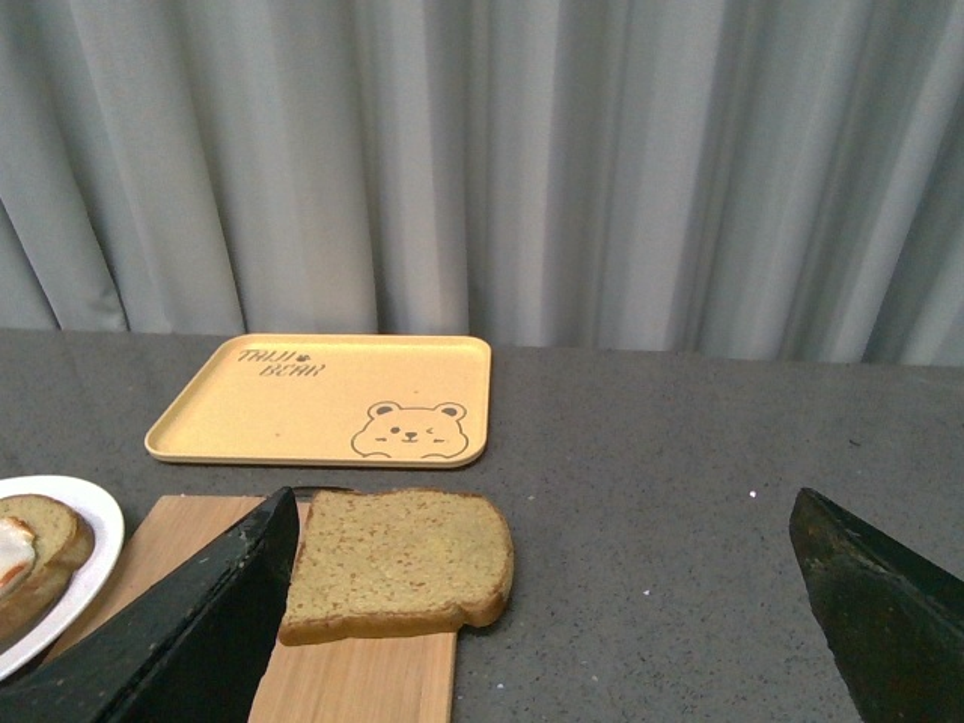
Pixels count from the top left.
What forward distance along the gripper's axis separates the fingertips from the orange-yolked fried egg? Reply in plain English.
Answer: The forward offset of the orange-yolked fried egg from the gripper's fingertips along the tool axis is 18.5 cm.
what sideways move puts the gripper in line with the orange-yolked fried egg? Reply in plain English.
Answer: The TCP must translate sideways to align with the orange-yolked fried egg, by 29.7 cm to the left.
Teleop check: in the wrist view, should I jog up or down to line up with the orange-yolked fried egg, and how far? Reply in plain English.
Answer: The gripper's vertical error to the orange-yolked fried egg, expressed in its own frame, is 21.4 cm down.
